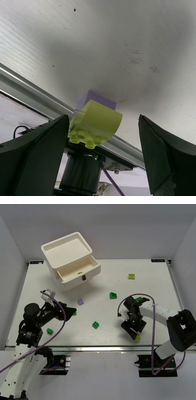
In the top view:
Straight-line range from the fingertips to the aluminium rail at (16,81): 95 millimetres.
